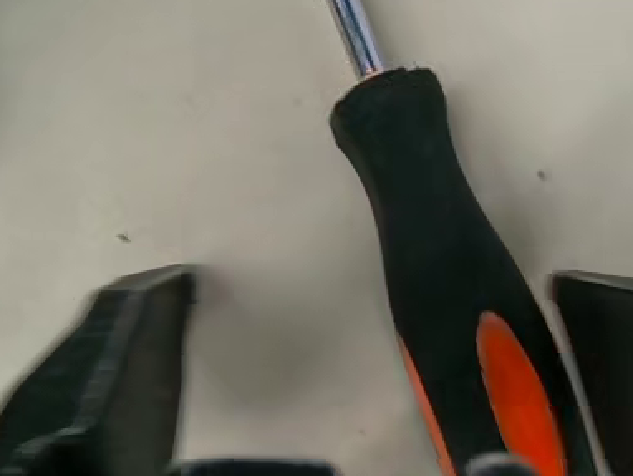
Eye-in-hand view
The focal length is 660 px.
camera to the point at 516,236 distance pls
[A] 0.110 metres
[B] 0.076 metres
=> A
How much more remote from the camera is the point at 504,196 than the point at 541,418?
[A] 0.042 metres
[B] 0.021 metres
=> B
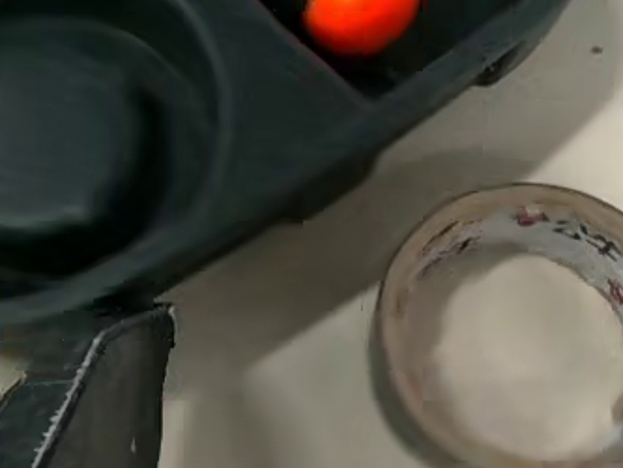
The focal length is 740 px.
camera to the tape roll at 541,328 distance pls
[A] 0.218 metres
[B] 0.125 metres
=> B
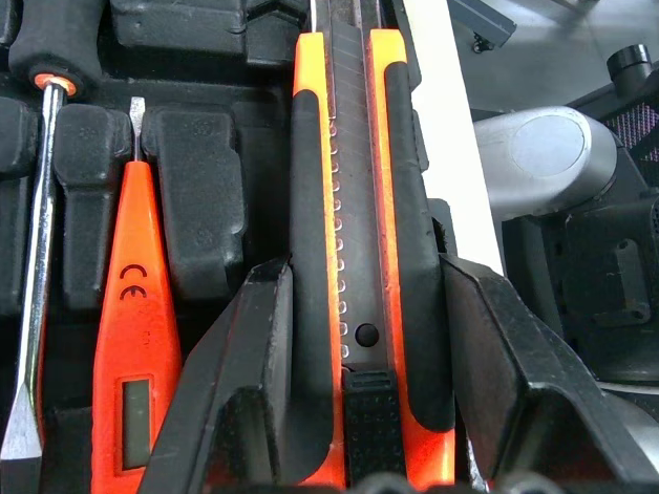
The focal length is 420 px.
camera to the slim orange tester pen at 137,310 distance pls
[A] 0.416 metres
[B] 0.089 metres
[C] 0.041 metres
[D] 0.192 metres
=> B
